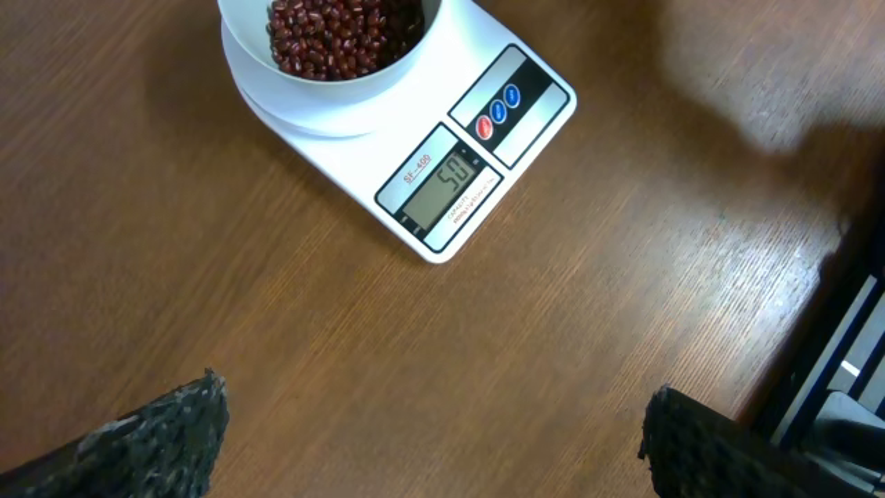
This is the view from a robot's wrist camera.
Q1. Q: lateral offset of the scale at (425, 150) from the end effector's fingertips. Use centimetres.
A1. Around 1.1 centimetres to the left.

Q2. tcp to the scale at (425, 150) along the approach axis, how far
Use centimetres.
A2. The scale at (425, 150): 21.7 centimetres.

